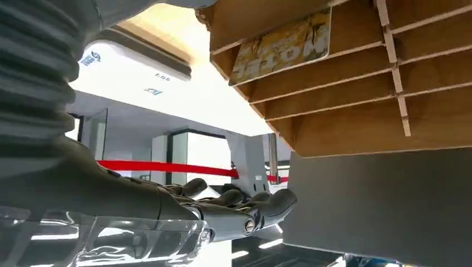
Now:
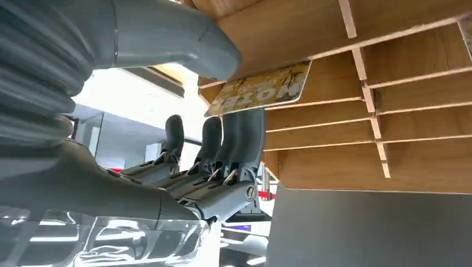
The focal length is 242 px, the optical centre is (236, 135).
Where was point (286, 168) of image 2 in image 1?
[301, 137]
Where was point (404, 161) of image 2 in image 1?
[424, 115]
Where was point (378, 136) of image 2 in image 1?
[400, 89]
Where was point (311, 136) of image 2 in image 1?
[328, 97]
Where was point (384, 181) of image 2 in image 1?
[403, 140]
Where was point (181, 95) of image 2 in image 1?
[188, 75]
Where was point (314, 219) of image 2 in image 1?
[330, 188]
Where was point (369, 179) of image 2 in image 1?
[387, 140]
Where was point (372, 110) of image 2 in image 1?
[394, 60]
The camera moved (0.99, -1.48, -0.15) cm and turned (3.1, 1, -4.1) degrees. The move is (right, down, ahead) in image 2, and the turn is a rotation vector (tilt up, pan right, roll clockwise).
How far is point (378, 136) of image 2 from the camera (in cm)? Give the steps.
Match in image 1: (400, 89)
Lens distortion: small
Corrected for the turn = (400, 89) rotated by (-3.1, -1, 4.1) degrees = (395, 114)
Shift in y = 114 − 136 = -22 px
Pixels from centre = 114 − 135 = -21 px
Depth = (focal length × move down − pixels from centre × move ahead) ÷ shift = (242 × (-1.48) − (-21) × (-0.15)) ÷ (-22) = (-358.16 − 3.15) ÷ (-22) = -361.31 ÷ (-22) = 16.4 cm
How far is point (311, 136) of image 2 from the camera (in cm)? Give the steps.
Match in image 1: (328, 97)
Lens distortion: small
Corrected for the turn = (328, 97) rotated by (-3.1, -1, 4.1) degrees = (325, 117)
Shift in y = 117 − 136 = -19 px
Pixels from centre = 117 − 135 = -18 px
Depth = (focal length × move down − pixels from centre × move ahead) ÷ shift = (242 × (-1.48) − (-18) × (-0.15)) ÷ (-19) = (-358.16 − 2.7) ÷ (-19) = -360.86 ÷ (-19) = 19.0 cm
